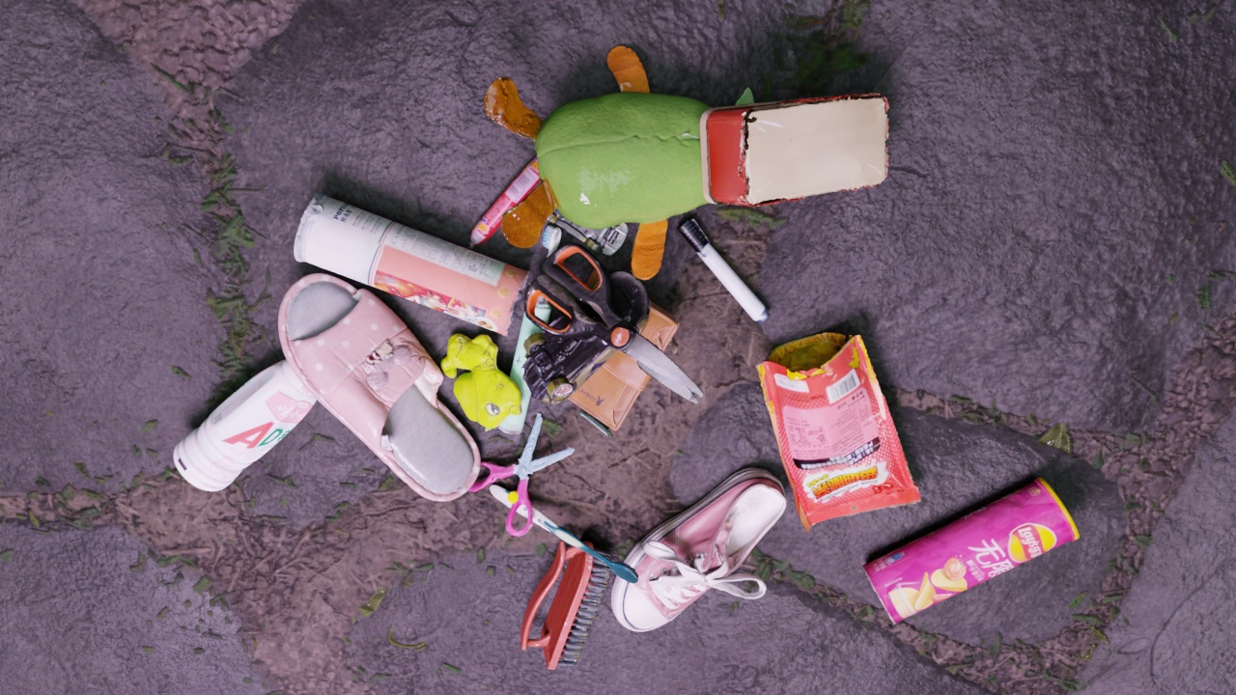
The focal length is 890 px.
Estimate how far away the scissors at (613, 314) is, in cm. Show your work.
Edges: (529, 390), (701, 391)
True size across the line of sight ≈ 15.6 cm
Size in the image = sqrt((701 - 529)^2 + (391 - 390)^2) = 172 px
Distance from the camera = focal length * true size / size in the image = 890 * 15.6 / 172 = 80.7 cm
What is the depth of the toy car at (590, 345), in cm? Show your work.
Edges: (529, 390), (641, 282)
True size across the line of sight ≈ 15.0 cm
Size in the image = sqrt((641 - 529)^2 + (390 - 282)^2) = 156 px
Distance from the camera = focal length * true size / size in the image = 890 * 15.0 / 156 = 85.6 cm
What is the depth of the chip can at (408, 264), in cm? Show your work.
Edges: (299, 224), (515, 301)
True size across the line of sight ≈ 22.4 cm
Size in the image = sqrt((515 - 299)^2 + (301 - 224)^2) = 229 px
Distance from the camera = focal length * true size / size in the image = 890 * 22.4 / 229 = 87.1 cm
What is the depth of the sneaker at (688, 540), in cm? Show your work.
Edges: (617, 621), (786, 502)
True size across the line of sight ≈ 22.1 cm
Size in the image = sqrt((786 - 617)^2 + (621 - 502)^2) = 207 px
Distance from the camera = focal length * true size / size in the image = 890 * 22.1 / 207 = 95.0 cm
